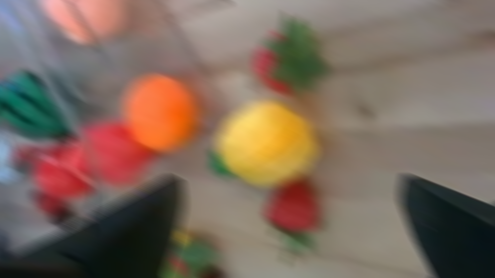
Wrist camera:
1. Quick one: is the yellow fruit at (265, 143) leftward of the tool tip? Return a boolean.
True
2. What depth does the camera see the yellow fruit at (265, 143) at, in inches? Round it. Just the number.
7
